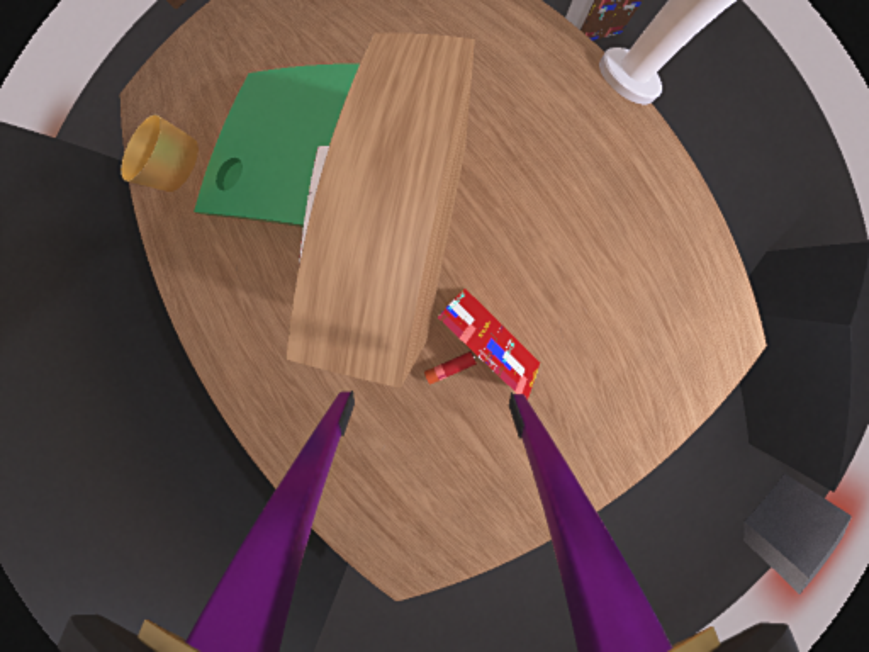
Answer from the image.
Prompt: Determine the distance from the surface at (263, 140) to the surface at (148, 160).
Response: ~16.0 cm

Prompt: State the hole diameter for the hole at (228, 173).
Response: ~4.4 cm

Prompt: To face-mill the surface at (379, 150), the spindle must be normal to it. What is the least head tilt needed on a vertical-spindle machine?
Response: ~0°

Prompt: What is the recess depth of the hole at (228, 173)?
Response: ~1.6 cm

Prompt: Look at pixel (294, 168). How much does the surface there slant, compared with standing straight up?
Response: ~90°

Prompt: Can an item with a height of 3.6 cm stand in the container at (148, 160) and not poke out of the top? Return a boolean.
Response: true

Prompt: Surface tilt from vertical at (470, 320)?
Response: ~37°

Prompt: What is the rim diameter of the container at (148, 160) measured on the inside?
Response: ~9.3 cm

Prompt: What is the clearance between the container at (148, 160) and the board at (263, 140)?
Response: ~5.2 cm

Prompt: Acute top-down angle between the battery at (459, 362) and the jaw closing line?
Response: ~26°

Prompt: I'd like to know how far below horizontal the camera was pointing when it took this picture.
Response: ~84°

